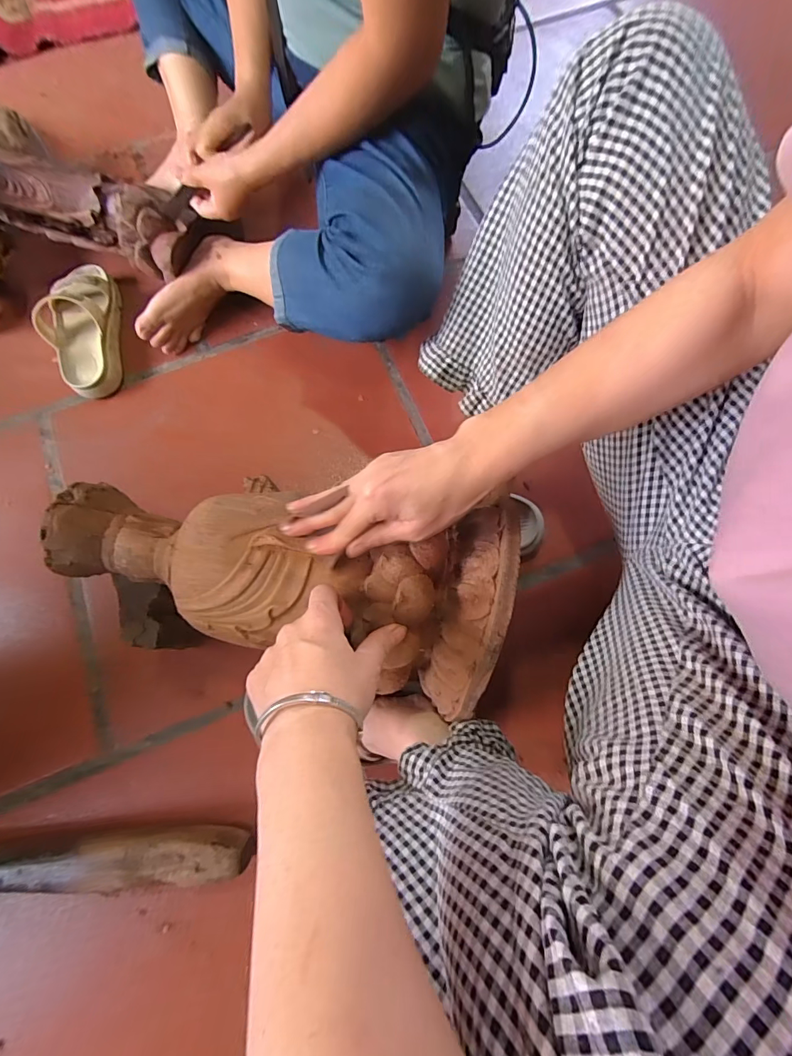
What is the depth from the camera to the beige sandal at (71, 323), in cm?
64.2
